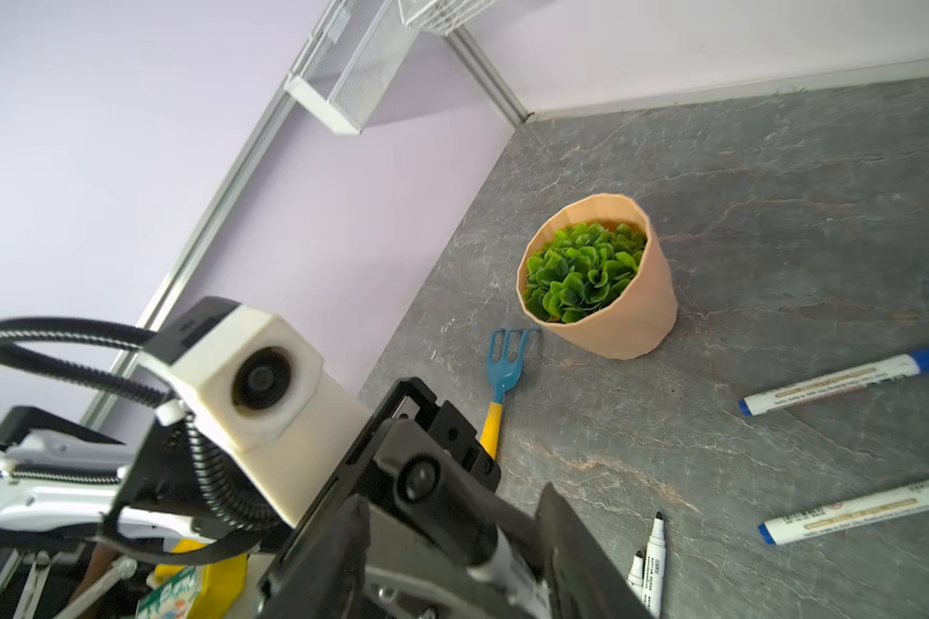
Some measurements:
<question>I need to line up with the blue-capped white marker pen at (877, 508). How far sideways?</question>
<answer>Best guess: 271 millimetres right.</answer>
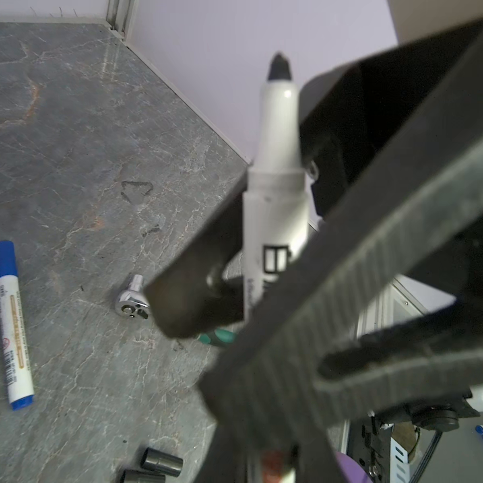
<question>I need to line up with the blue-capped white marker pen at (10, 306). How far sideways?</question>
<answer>Best guess: 210 millimetres left.</answer>
